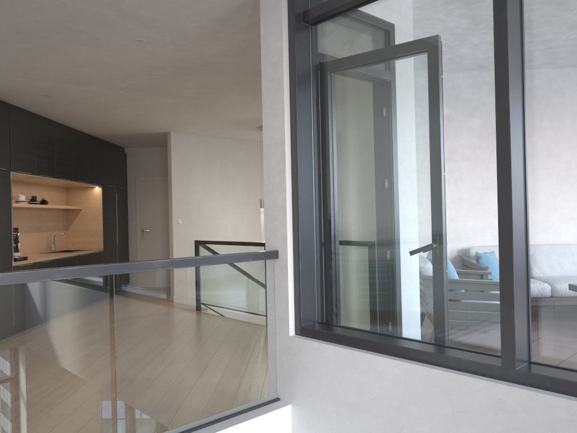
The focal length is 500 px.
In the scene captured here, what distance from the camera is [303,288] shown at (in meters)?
2.94

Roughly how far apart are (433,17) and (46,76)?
3886 mm

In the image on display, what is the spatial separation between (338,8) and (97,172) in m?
6.39

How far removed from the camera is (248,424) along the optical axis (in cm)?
271

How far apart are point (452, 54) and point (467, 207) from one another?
0.72m

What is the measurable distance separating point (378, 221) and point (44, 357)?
67.1 inches

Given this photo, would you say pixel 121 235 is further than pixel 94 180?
Yes

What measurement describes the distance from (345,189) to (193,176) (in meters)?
5.73

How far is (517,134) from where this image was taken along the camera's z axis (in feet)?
6.79

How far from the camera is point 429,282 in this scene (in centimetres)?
244

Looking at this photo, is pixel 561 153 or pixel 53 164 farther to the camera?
pixel 53 164

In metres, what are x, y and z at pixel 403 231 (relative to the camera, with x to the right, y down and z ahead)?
(0.59, 0.08, 2.55)

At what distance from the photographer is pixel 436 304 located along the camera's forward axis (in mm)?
2417

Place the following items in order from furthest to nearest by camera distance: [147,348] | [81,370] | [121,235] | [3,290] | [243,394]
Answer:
[121,235] > [243,394] > [147,348] > [81,370] > [3,290]

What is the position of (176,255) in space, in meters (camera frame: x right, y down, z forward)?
(-1.79, 0.62, 7.97)

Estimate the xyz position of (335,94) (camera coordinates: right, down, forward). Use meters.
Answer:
(0.27, -0.70, 2.87)

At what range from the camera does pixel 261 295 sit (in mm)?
2923

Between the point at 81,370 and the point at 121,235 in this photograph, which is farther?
the point at 121,235

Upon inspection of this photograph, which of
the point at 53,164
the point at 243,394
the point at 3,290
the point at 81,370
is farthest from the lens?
the point at 53,164

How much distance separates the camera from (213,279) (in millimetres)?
2691

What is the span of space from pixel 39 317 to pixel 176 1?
7.07ft

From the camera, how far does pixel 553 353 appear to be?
2.03m

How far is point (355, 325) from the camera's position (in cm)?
278
